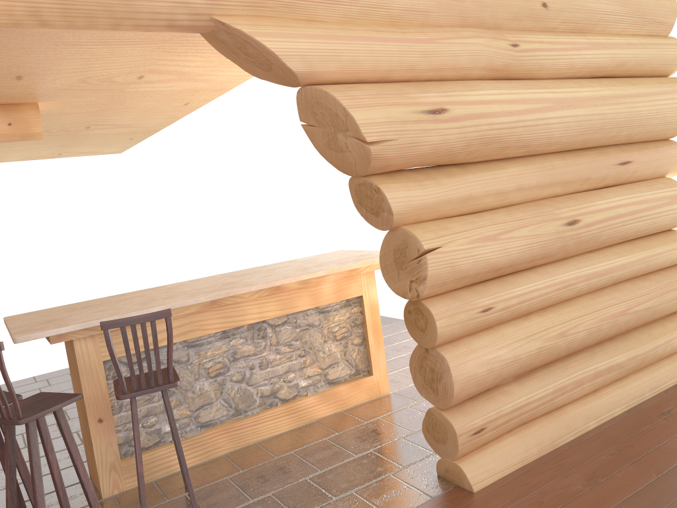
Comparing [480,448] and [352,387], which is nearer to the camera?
[480,448]

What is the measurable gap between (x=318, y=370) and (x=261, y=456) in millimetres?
906

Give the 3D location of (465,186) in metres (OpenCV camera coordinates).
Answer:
(0.79, -0.42, 3.67)

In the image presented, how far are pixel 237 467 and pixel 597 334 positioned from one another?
9.12 feet

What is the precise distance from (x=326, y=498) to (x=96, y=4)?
3.00 metres

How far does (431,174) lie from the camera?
3.59 m

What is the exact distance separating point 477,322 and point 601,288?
1422 millimetres

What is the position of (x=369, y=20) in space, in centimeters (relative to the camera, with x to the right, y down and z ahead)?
(17, -130, 326)

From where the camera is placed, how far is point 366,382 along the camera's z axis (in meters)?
5.24

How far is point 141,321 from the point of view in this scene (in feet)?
11.3

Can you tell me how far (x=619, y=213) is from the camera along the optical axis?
4.34 m

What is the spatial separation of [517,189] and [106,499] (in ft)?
11.6

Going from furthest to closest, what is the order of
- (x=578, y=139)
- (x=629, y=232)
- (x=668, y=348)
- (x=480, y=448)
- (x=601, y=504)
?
(x=668, y=348)
(x=629, y=232)
(x=578, y=139)
(x=480, y=448)
(x=601, y=504)

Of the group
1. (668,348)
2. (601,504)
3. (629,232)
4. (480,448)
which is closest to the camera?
(601,504)

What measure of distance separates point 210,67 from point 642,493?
14.1ft

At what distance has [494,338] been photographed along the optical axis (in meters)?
3.74

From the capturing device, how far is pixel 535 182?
401 cm

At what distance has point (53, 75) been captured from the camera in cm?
443

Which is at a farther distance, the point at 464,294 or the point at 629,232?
the point at 629,232

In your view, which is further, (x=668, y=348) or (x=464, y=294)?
(x=668, y=348)

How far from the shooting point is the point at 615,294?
4.45 metres

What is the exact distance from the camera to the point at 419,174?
11.7 feet

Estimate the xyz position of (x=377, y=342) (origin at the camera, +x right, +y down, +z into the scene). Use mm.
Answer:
(349, 803, 5295)
